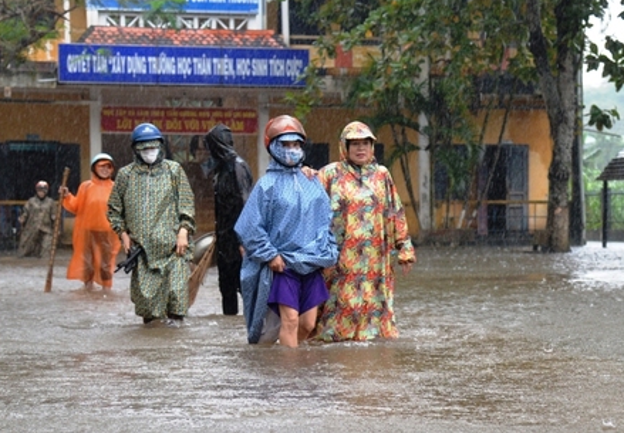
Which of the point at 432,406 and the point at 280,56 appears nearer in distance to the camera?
the point at 432,406

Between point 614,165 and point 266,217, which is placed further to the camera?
point 614,165

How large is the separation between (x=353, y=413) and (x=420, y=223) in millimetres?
25495

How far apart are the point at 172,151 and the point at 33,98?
329 cm

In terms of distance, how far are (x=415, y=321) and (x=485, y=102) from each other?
70.6ft

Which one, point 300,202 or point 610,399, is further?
point 300,202

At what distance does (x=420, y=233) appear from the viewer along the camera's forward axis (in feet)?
103

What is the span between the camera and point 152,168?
11.3m

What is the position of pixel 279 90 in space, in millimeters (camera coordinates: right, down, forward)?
(-685, -2652, 29428)

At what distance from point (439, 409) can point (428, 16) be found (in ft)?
63.5

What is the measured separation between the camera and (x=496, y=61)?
87.8ft

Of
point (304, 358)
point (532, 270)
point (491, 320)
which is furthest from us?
point (532, 270)

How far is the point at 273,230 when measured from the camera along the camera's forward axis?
8.73m

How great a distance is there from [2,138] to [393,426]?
2649 centimetres

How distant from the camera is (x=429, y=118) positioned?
99.7 feet

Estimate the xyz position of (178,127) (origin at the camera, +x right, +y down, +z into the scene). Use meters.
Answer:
(-2.93, -1.97, 30.83)

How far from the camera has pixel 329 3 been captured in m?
28.0

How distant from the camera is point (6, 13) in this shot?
24160 millimetres

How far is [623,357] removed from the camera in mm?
8562

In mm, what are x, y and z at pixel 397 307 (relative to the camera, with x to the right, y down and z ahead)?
(803, 857, 13176)

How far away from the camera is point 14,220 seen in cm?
3121

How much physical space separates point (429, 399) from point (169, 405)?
1.23 m

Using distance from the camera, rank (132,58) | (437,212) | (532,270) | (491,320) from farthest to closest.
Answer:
(437,212) → (132,58) → (532,270) → (491,320)
